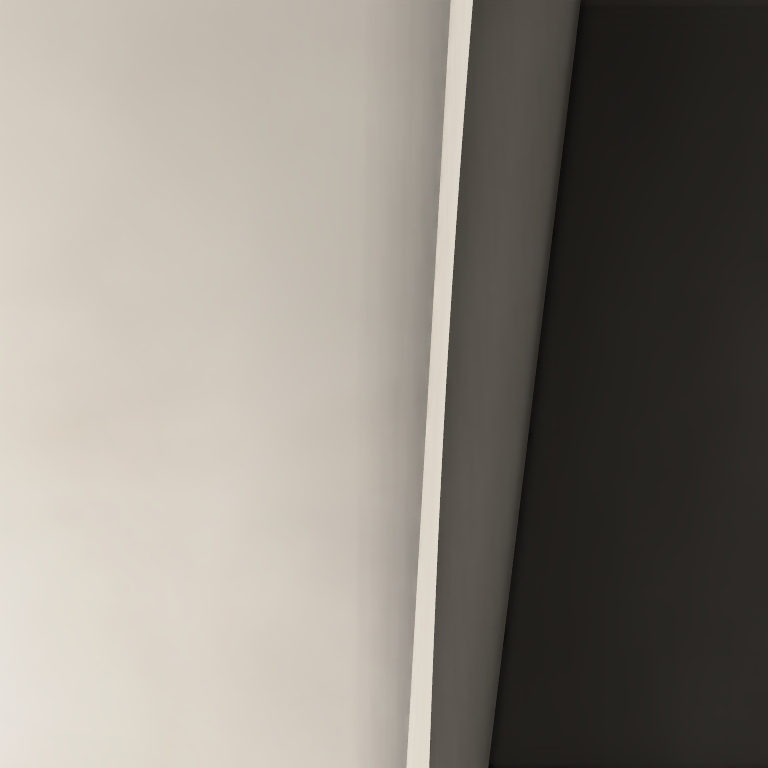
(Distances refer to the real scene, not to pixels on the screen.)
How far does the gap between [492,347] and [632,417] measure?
182 mm

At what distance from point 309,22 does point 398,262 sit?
0.128 meters

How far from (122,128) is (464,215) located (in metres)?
0.216

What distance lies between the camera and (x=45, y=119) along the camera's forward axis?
280mm

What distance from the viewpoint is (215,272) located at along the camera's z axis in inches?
11.61

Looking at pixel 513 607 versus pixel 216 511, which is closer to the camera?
pixel 216 511

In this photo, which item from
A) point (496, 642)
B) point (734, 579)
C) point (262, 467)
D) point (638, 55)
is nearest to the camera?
point (734, 579)

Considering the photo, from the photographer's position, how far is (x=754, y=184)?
12.8 cm

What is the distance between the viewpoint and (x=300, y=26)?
25.5cm

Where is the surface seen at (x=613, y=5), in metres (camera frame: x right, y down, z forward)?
(0.113, -0.187, 0.245)

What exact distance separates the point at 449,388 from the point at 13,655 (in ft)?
1.343

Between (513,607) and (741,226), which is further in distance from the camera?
(513,607)

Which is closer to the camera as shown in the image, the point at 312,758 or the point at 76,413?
the point at 76,413

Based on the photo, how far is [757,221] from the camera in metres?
0.125

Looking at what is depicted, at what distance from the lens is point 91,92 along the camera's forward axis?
27.4cm

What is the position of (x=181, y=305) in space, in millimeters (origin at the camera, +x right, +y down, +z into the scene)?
(-124, -48, 303)

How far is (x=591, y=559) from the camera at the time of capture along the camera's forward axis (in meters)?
0.231

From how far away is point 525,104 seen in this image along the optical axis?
0.325 metres

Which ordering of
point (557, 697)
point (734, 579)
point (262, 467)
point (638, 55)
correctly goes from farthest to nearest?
point (262, 467) > point (557, 697) > point (638, 55) > point (734, 579)

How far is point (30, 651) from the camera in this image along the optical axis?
0.395m

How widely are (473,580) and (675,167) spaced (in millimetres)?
357

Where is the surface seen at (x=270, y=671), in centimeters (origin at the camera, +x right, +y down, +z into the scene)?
(-8.6, 21.8, 37.6)

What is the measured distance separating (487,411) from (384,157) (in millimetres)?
202
